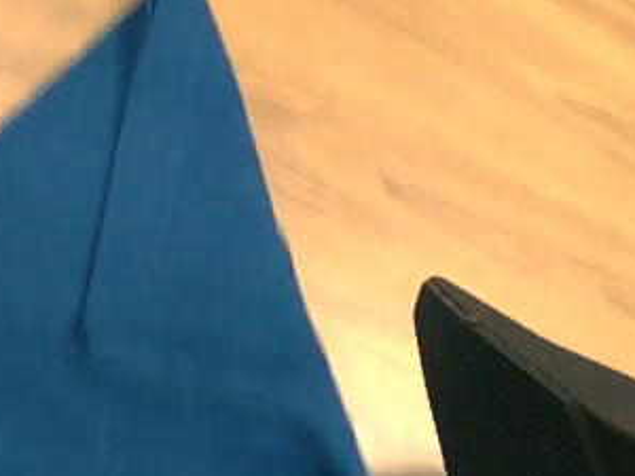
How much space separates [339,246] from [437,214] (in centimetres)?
4.5

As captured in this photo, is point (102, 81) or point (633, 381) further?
point (102, 81)

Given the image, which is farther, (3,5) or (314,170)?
(314,170)

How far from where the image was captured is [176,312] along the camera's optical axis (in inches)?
11.86

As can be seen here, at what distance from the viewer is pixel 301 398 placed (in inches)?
12.60

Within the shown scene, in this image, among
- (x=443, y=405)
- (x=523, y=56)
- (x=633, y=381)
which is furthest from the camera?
(x=523, y=56)

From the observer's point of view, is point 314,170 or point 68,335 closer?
point 68,335

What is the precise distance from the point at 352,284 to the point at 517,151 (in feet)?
0.311

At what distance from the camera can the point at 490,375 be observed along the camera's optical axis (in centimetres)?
11.6

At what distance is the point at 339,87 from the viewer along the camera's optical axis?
330 millimetres

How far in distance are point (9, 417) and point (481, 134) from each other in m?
0.217

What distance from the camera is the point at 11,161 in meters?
0.279

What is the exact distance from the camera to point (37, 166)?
0.926 ft

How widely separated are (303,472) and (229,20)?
0.174m

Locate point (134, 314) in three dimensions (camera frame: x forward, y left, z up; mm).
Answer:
(295, 66, -27)

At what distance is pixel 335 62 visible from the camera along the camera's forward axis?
33.0cm

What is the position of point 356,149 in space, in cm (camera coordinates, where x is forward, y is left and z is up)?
(33.3, -1.5, 3.6)

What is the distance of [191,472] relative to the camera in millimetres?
303

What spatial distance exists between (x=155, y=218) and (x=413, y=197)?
107 millimetres

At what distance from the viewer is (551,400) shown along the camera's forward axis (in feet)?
0.316

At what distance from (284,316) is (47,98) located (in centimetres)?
12.0

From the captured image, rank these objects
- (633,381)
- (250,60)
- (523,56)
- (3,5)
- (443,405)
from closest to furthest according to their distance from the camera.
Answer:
(633,381) → (443,405) → (3,5) → (250,60) → (523,56)

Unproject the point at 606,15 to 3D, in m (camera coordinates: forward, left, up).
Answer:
(0.382, -0.128, 0.099)
